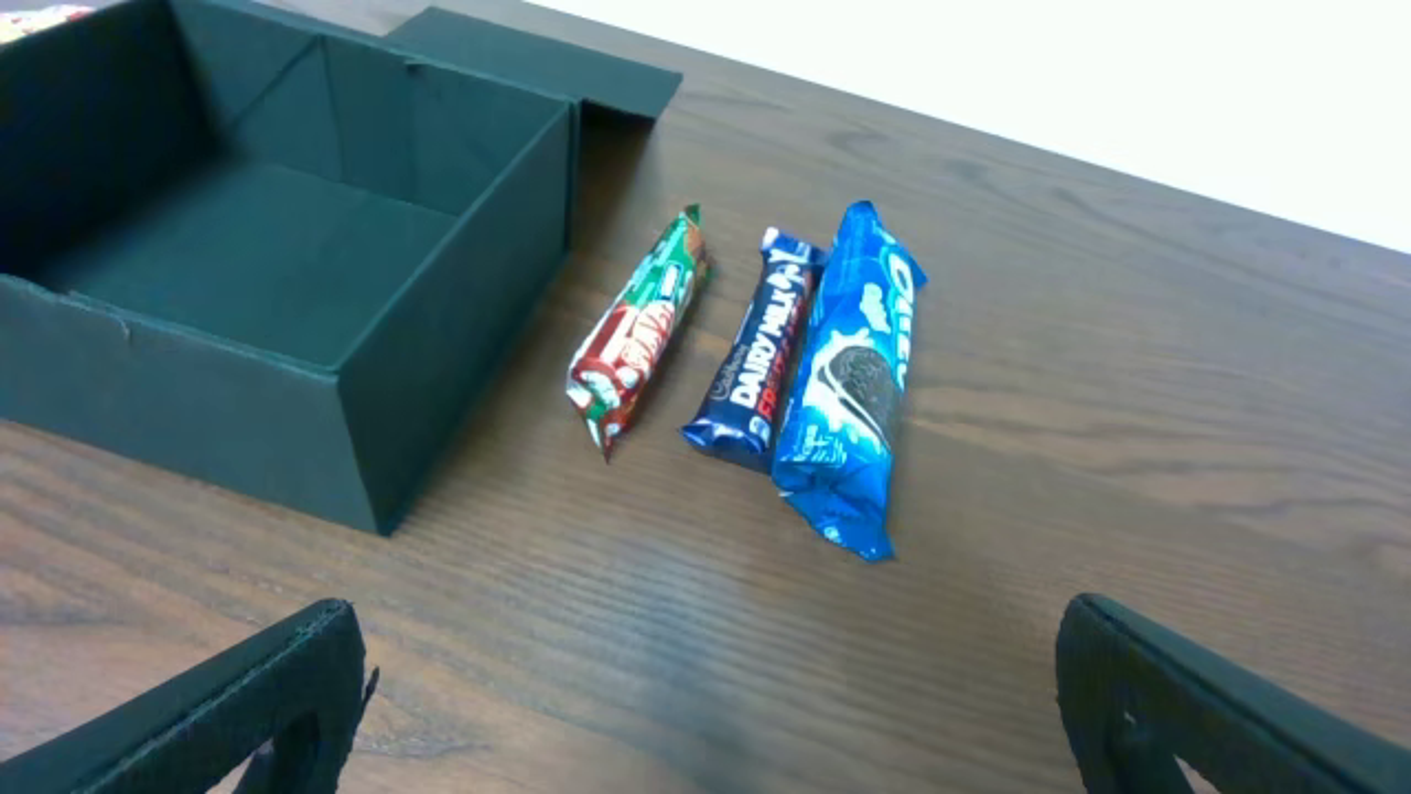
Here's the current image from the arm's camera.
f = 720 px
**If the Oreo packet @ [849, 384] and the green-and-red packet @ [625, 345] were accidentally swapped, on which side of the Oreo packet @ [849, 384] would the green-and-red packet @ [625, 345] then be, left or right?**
right

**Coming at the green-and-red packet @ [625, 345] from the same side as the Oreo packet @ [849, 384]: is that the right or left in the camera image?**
right

